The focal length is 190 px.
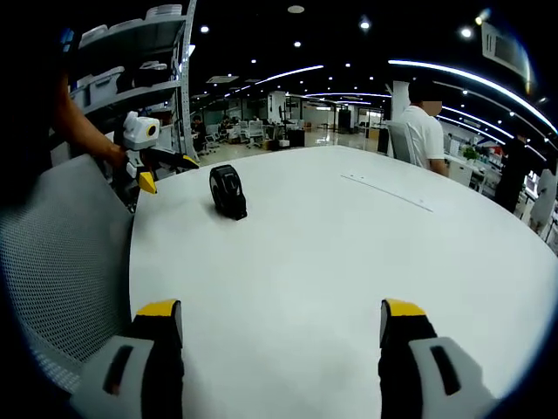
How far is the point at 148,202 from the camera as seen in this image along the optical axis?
15.94 inches

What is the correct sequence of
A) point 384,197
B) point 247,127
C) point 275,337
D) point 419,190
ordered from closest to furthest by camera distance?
point 275,337 < point 384,197 < point 419,190 < point 247,127

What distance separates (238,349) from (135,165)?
1.095 feet

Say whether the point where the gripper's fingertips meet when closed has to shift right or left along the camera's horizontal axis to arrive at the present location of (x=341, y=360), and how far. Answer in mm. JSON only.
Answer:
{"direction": "right", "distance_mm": 47}

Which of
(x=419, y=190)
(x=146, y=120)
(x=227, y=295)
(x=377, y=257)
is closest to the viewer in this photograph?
(x=227, y=295)

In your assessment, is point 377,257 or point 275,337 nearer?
point 275,337

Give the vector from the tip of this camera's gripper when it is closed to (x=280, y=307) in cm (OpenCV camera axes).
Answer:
(-0.6, 3.2, 4.7)

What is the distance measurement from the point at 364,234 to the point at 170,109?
148.5 cm

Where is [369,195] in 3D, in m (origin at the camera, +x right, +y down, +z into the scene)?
(0.213, -0.052, 0.415)

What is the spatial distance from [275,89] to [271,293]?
258.58 inches

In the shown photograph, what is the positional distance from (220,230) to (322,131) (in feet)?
18.907

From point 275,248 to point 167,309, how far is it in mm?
189

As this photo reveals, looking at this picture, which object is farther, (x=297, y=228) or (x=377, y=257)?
(x=297, y=228)

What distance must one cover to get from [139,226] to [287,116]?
19.403 feet

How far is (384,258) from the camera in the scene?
22.6 cm

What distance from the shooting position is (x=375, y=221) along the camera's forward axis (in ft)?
1.020

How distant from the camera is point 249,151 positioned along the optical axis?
426.3 cm

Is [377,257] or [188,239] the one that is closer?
[377,257]

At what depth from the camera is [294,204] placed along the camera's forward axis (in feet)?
1.216

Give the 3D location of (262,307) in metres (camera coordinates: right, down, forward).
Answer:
(-0.020, 0.094, 0.172)

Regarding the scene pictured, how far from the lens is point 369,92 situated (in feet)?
14.816

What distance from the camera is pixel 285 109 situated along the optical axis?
5.114 meters

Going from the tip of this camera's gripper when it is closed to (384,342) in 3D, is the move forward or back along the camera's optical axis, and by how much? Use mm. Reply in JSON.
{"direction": "back", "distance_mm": 61}

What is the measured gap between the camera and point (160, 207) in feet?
1.246

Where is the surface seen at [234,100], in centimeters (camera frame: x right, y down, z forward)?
(-161.1, -385.9, 516.5)

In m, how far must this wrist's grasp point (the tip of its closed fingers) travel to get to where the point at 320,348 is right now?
0.063

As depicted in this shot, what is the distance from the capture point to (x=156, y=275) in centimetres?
19.9
